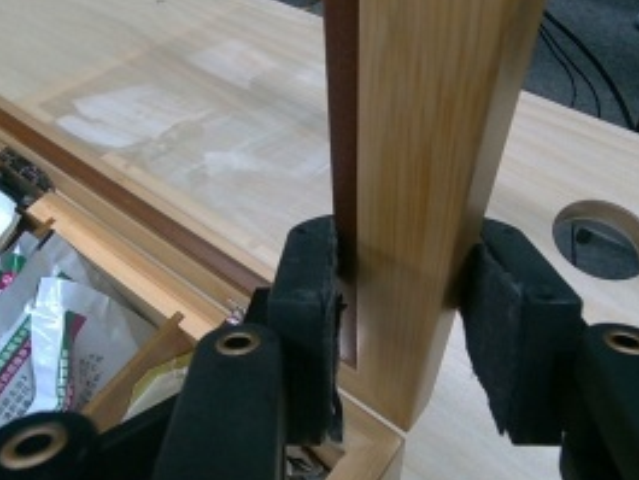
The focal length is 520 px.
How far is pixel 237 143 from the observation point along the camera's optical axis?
323 millimetres

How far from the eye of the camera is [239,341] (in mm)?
72

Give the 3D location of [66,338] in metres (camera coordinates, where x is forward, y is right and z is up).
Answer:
(0.166, -0.078, -0.030)

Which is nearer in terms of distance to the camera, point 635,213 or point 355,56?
point 355,56

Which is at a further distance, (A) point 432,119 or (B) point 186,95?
(B) point 186,95

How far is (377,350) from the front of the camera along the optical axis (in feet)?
0.38

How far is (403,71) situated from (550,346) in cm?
4.4

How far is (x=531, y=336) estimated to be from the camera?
73 millimetres

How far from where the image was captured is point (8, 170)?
0.730 feet

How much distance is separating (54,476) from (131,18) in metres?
0.43

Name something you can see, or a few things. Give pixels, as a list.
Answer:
- glass pane [143, 90]

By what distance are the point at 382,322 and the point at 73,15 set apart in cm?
43.1

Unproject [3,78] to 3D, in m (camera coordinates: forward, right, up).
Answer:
(0.383, -0.225, 0.116)

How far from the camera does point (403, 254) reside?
8.7 cm

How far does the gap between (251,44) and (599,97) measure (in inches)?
44.10

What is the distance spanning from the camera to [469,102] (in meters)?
0.06

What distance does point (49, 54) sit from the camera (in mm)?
396

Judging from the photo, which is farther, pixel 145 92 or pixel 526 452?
pixel 145 92
